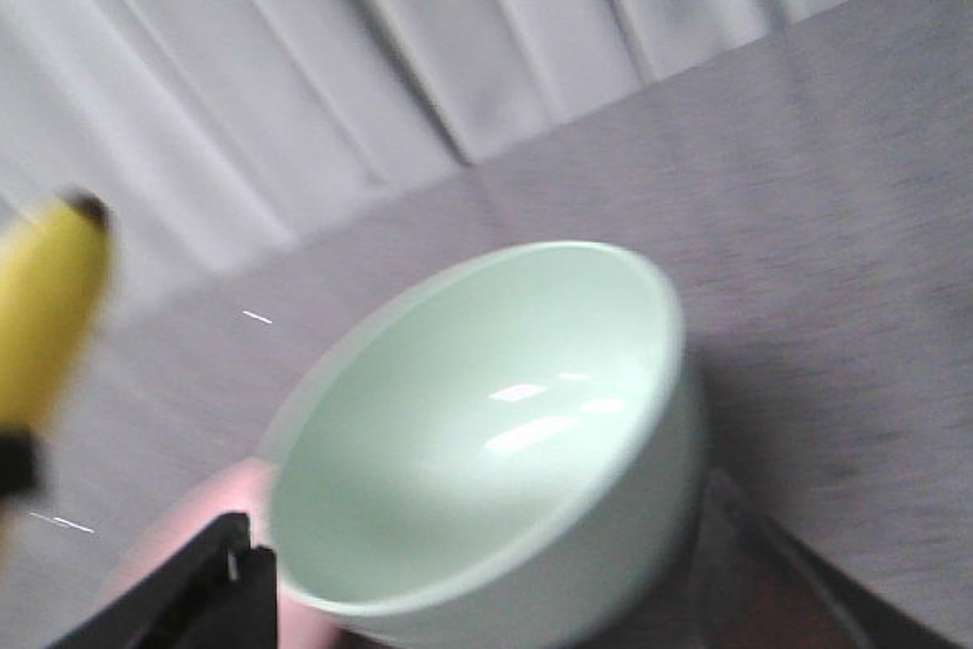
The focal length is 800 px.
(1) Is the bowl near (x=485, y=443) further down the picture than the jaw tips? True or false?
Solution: False
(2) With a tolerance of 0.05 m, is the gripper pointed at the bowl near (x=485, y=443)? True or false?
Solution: False
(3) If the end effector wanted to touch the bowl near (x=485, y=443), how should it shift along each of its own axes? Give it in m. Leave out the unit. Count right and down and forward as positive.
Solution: 0.01, 0.13, 0.28
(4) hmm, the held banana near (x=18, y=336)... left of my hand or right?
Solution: left
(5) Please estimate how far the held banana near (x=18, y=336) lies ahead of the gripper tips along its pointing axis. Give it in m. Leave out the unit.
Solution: 0.14
